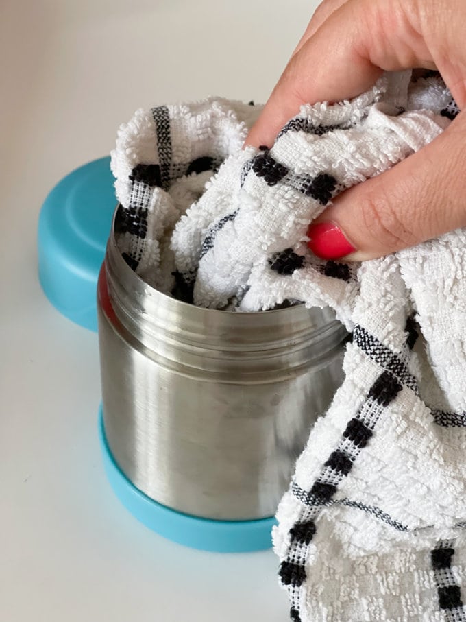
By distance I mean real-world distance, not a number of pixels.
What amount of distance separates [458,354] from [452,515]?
0.06 m

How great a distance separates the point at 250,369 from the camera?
11.1 inches

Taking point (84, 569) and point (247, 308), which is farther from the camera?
point (84, 569)

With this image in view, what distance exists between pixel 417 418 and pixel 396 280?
49 mm

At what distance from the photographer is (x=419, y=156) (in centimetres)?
24

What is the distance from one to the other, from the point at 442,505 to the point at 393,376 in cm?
5

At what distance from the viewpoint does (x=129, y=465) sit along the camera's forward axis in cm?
35

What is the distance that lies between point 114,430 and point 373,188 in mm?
173

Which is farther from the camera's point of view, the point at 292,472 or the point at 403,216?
the point at 292,472

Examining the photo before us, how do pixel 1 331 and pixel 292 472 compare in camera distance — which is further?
pixel 1 331

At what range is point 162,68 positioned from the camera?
2.11 feet

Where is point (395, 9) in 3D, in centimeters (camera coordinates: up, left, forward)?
(10, -5, 25)

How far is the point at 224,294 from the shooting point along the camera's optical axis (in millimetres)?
292

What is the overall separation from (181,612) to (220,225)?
169 millimetres

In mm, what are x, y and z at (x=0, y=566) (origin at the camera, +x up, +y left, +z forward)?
(-114, 104, 344)

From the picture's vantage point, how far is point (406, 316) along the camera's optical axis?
272 mm

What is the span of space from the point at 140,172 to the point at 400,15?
108mm

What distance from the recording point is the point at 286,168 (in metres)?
0.25

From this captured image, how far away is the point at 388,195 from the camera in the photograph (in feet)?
0.81

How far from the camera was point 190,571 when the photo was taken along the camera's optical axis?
1.14ft

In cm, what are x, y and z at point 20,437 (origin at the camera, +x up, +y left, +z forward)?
(-7, 11, 40)

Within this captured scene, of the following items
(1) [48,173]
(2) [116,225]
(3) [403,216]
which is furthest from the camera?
(1) [48,173]

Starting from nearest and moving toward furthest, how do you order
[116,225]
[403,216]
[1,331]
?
[403,216] < [116,225] < [1,331]
